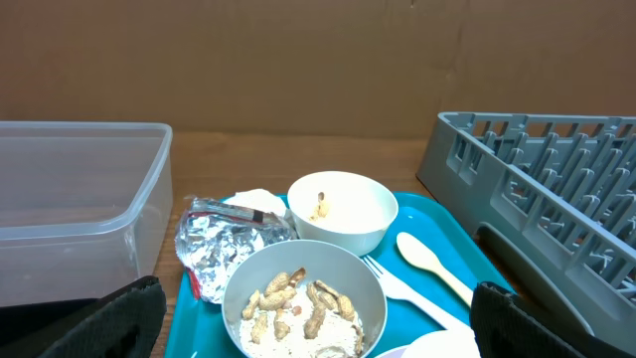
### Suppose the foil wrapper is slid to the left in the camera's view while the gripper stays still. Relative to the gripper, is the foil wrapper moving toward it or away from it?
away from it

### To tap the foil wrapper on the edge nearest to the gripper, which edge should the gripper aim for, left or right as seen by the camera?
right

